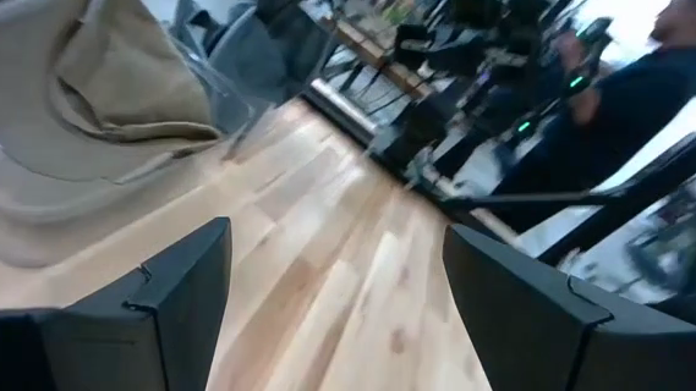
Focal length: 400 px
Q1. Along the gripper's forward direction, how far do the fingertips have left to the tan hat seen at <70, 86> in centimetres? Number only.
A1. 26.0

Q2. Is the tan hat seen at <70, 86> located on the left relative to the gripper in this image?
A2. Yes

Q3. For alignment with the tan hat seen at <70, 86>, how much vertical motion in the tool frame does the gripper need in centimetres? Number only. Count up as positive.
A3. 1.0

